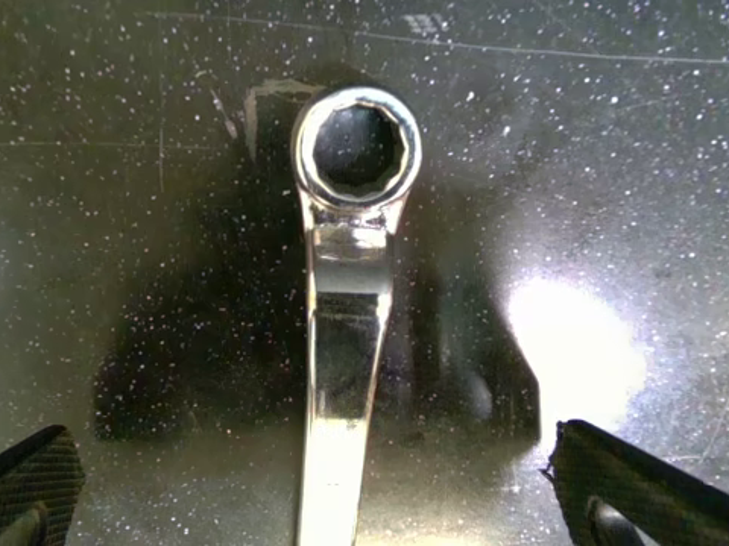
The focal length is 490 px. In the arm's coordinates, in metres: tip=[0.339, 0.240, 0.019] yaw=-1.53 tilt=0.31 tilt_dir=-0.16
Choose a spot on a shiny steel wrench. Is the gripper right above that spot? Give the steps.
Shiny steel wrench: pixel (342, 349)
Where the gripper would land: (305, 454)
Error right in the picture ≈ 0.007 m
Error up in the picture ≈ 0.023 m
Picture right, in the arm's axes = (cos(yaw), sin(yaw)) = (cos(-1.53), sin(-1.53)) = (0.041, -0.999)
Picture up, in the arm's axes = (-sin(yaw), cos(yaw)) = (0.999, 0.041)
Move = error right × picture right + error up × picture up = 0.007 × (0.041, -0.999) + 0.023 × (0.999, 0.041) = (0.023, -0.006) m
Goal = tip + move = (0.339, 0.240) + (0.023, -0.006) = (0.362, 0.234) m
Distance to move = √(0.023² + (-0.006)²) = 0.024 m
Lined up (within 0.02 m)? 0.024 ≥ 0.02, so no
